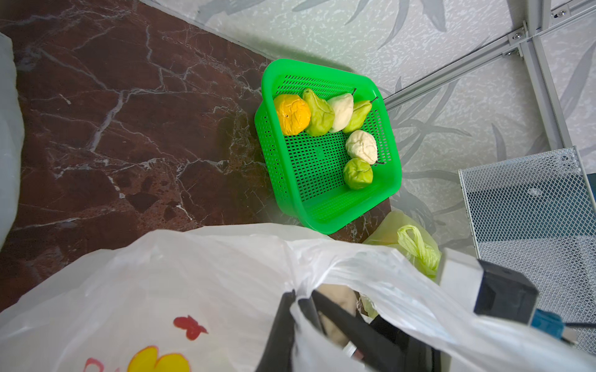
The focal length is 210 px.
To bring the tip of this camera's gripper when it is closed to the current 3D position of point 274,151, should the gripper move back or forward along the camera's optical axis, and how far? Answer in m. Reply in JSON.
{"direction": "forward", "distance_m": 0.239}

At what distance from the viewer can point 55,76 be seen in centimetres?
22.7

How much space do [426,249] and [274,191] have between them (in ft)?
1.080

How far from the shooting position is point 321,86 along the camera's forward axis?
41.8 cm

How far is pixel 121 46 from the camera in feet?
0.890

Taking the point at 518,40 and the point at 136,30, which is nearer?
the point at 136,30

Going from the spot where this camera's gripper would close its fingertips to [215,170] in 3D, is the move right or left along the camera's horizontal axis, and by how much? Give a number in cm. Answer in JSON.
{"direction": "left", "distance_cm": 12.6}

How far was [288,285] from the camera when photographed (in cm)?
11.8

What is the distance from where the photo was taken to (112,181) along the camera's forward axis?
0.242 m

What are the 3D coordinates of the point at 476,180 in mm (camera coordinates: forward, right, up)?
(486, 418, 9)

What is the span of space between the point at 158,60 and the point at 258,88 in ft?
0.540

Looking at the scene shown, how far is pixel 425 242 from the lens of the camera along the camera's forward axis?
429 mm

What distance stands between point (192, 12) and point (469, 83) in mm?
692

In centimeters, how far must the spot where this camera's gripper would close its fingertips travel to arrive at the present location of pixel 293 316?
1.8

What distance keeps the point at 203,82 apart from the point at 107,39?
11.7 cm

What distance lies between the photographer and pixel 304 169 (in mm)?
440

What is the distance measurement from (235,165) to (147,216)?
0.139 metres

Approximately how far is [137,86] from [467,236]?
0.798m

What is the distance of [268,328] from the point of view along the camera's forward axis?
14.2 centimetres

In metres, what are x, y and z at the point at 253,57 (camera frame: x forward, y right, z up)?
(0.411, -0.085, 0.236)

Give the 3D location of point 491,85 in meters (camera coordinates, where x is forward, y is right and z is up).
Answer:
(0.543, 0.509, 0.243)

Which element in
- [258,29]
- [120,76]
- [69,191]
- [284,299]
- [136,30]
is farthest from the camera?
[258,29]

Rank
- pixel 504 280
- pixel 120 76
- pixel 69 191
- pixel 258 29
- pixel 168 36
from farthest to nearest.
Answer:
pixel 258 29 → pixel 168 36 → pixel 120 76 → pixel 69 191 → pixel 504 280

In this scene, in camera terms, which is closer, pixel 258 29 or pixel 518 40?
pixel 258 29

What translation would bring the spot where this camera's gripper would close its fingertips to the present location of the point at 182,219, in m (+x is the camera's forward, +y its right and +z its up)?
(0.187, -0.155, 0.007)

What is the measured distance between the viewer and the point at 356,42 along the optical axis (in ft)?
1.555

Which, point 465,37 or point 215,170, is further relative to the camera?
point 465,37
